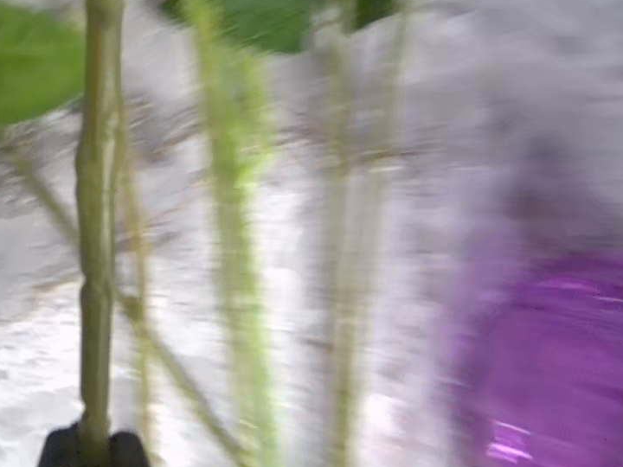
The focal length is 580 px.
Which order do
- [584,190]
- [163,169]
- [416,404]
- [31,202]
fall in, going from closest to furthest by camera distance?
1. [31,202]
2. [163,169]
3. [416,404]
4. [584,190]

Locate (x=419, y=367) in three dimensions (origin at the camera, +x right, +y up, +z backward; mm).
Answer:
(33, -43, -239)

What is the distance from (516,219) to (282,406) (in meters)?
0.119

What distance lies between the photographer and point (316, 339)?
0.712ft

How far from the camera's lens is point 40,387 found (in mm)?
164

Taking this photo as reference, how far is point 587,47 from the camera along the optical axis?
294 mm

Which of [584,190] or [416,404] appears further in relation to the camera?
[584,190]

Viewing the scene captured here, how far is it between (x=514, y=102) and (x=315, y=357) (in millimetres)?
129

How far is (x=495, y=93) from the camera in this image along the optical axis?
0.266 m

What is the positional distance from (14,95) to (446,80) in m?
0.177

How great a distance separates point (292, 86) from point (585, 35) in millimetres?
143

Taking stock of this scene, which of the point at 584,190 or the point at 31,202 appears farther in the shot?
the point at 584,190

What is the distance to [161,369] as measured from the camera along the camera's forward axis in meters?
0.186

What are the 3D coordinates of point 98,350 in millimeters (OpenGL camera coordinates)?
(-35, -19, -94)

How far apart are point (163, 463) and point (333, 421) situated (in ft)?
0.202

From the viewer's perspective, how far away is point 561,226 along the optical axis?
27.9 centimetres

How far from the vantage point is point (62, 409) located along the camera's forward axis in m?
0.168

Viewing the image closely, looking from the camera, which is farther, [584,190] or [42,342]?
[584,190]

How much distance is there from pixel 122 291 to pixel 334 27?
121mm

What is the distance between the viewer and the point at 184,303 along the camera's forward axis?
19.1cm

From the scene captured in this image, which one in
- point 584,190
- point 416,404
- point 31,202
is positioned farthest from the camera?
point 584,190

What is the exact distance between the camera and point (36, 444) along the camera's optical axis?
0.163 meters

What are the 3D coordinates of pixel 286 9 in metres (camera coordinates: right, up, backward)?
(-0.009, 0.070, -0.197)
